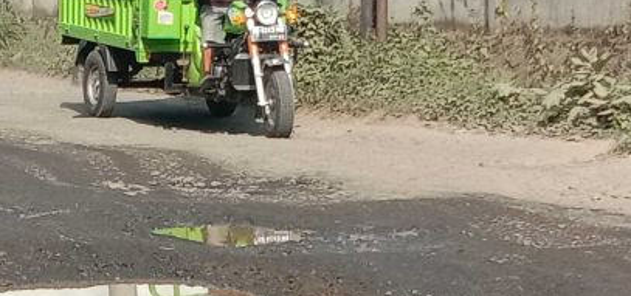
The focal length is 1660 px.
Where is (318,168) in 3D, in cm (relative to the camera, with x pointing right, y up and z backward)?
(2, -14, -1143)

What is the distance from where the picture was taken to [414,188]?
10449 millimetres

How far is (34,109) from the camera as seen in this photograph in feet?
52.3

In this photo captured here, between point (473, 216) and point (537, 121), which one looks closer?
point (473, 216)

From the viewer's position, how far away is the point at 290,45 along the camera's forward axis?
43.9 ft

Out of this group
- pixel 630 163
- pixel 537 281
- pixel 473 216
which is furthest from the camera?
pixel 630 163

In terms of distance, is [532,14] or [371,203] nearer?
[371,203]

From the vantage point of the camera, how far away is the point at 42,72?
63.8 ft

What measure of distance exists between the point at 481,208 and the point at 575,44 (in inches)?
207

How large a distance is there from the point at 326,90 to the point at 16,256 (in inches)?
278

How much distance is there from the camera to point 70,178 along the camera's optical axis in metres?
10.8

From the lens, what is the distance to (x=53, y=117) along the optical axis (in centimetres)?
1517

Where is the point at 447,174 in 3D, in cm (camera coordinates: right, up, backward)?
(86, -17, -1103)

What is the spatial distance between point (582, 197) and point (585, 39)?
470 centimetres

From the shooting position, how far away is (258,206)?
32.0 ft

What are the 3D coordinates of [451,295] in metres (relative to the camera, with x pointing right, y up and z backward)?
(0.59, -0.64, -7.33)

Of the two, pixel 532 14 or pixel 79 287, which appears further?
pixel 532 14

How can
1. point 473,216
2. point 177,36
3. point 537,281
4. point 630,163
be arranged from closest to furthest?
point 537,281, point 473,216, point 630,163, point 177,36

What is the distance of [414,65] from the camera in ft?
48.4

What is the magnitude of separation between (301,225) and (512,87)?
495cm

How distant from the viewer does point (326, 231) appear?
8.90 metres

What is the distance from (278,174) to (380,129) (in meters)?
2.75

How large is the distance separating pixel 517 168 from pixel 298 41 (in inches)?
114
